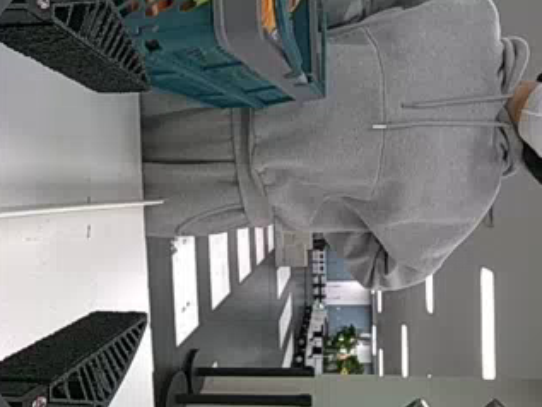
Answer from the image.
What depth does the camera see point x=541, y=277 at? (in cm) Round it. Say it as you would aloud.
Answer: two hundred eighty-six centimetres
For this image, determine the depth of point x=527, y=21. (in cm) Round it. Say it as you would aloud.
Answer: two hundred eighty-six centimetres
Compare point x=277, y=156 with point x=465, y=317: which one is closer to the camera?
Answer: point x=277, y=156
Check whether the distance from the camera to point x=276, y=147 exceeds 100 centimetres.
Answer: no
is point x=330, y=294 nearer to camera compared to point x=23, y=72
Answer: no
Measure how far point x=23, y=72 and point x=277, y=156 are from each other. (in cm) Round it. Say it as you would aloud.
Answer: thirty-six centimetres
